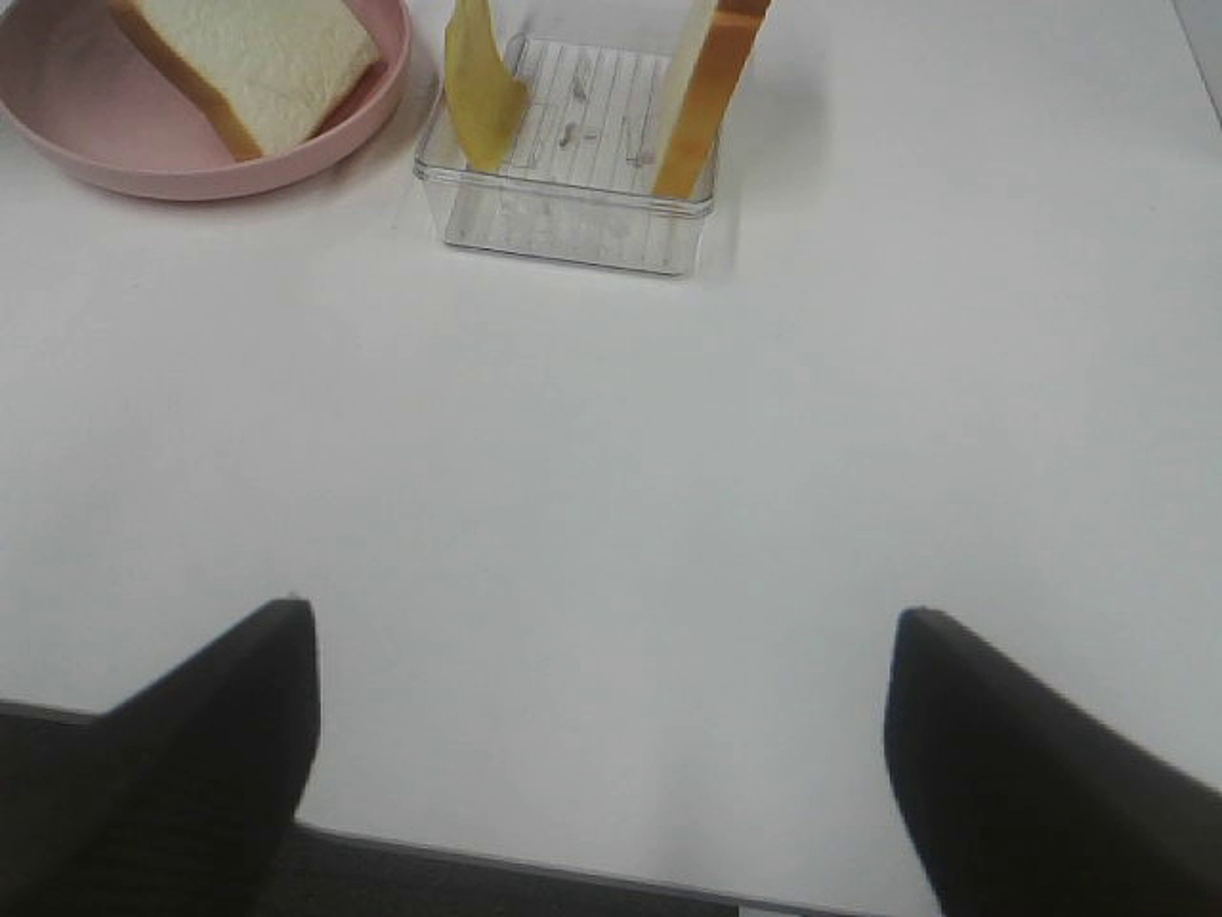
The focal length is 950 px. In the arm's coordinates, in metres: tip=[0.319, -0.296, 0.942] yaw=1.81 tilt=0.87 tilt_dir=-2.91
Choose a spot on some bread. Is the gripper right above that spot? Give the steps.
Bread: at (270, 67)
Spot straight below the gripper: (596, 845)
Offset right in the picture ≈ -0.158 m
Offset up in the picture ≈ 0.351 m
Picture right, in the arm's axes = (cos(yaw), sin(yaw)) = (cos(1.81), sin(1.81)) = (-0.237, 0.972)
Picture up, in the arm's axes = (-sin(yaw), cos(yaw)) = (-0.972, -0.237)
Move = offset right × picture right + offset up × picture up = -0.158 × (-0.237, 0.972) + 0.351 × (-0.972, -0.237) = (-0.304, -0.237) m
New position = tip + move = (0.319, -0.296) + (-0.304, -0.237) = (0.015, -0.533) m
Distance to move = √((-0.304)² + (-0.237)²) = 0.385 m
Lined up (within 0.02 m)? 0.385 ≥ 0.02, so no
